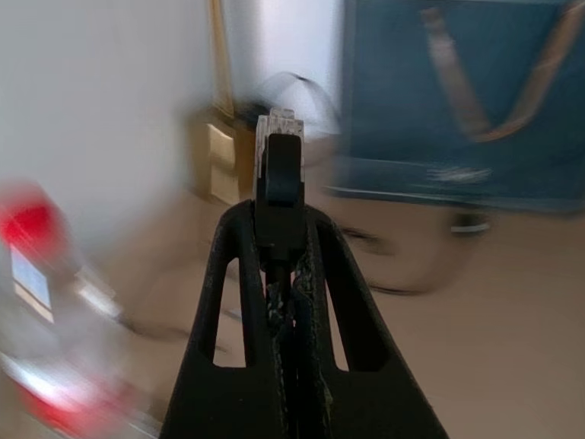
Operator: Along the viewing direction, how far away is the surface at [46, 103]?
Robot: About 441 mm.
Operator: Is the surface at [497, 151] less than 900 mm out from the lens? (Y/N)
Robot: Y
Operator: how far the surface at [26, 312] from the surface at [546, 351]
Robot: approx 428 mm
